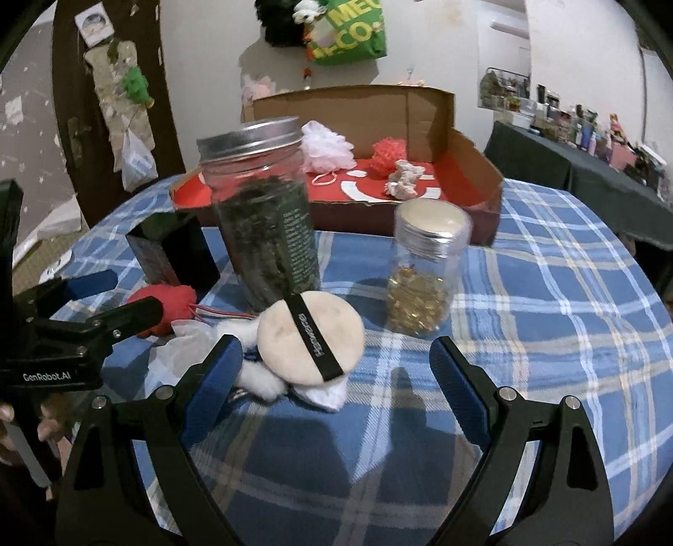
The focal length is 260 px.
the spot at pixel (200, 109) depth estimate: 46.8 inches.
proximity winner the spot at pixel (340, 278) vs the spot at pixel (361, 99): The spot at pixel (340, 278).
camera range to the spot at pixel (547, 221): 10.1 inches.
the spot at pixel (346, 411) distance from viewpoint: 4.9 inches.
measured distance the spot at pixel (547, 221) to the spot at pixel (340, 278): 11.5 inches.
